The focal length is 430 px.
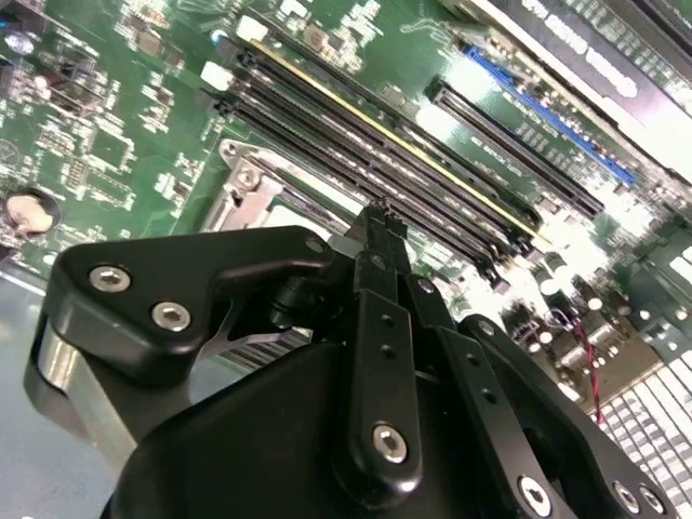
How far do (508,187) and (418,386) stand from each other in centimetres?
12.8

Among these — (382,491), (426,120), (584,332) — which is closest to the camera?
(382,491)

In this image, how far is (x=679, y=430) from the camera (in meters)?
0.173

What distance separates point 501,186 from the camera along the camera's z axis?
0.187 metres

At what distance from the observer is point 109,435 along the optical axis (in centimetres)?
6.6

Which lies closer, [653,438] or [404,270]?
[404,270]

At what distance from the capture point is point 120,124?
181 mm

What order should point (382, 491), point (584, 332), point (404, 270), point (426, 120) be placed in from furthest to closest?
point (584, 332) > point (426, 120) > point (404, 270) > point (382, 491)

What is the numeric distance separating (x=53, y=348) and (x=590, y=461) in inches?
3.94

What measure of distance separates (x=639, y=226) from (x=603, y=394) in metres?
0.083

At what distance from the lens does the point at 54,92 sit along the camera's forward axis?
161 millimetres

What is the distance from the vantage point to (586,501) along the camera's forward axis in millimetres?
77

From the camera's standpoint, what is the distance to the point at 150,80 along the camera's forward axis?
0.561 feet

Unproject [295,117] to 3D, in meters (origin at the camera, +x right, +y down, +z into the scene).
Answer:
(-0.020, -0.057, 0.172)

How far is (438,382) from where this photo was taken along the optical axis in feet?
0.300

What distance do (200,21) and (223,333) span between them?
0.126 m

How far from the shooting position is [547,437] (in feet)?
0.301

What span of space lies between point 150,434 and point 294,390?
24 millimetres

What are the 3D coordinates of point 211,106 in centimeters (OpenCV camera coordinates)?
(-5.0, -5.6, 15.8)

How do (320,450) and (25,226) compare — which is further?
(25,226)

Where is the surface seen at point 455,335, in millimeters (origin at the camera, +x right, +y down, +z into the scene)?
(26, 18, 98)

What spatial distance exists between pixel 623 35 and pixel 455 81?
0.202 feet

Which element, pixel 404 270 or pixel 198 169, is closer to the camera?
pixel 404 270
